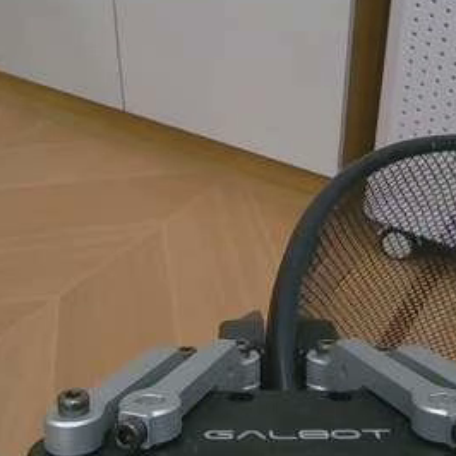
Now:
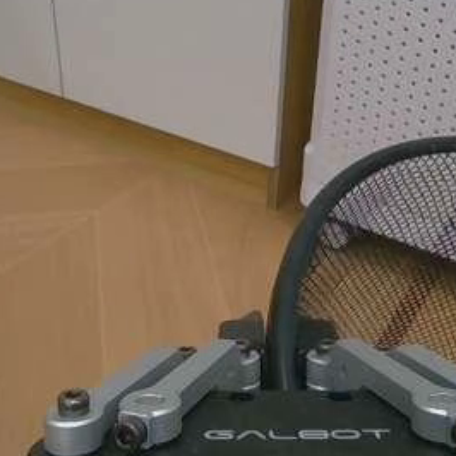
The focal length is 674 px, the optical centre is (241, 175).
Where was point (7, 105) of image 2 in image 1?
[68, 118]
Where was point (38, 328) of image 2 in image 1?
[118, 338]
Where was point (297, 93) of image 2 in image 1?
[361, 107]
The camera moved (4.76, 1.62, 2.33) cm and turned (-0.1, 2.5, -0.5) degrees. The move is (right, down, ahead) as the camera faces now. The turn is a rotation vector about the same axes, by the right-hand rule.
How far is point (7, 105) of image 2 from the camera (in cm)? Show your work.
Match in image 1: (68, 118)
Lens distortion: small
Corrected for the turn = (68, 118) rotated by (0.1, -2.5, 0.5) degrees = (37, 114)
Shift in x = 37 - 7 = 30 px
Pixels from centre = 37 - 241 = -204 px
Depth = (focal length × move right - pixels from centre × move ahead) / shift = (674 × 4.76 - (-204) × 2.33) / 30 = (3208.24 - (-475.32)) / 30 = 3683.56 / 30 = 122.8 cm
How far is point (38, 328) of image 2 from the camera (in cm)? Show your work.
Match in image 1: (118, 338)
Lens distortion: small
Corrected for the turn = (118, 338) rotated by (0.1, -2.5, 0.5) degrees = (86, 337)
Shift in x = 86 - 38 = 48 px
Pixels from centre = 86 - 241 = -155 px
Depth = (focal length × move right - pixels from centre × move ahead) / shift = (674 × 4.76 - (-155) × 2.33) / 48 = (3208.24 - (-361.15)) / 48 = 3569.39 / 48 = 74.4 cm
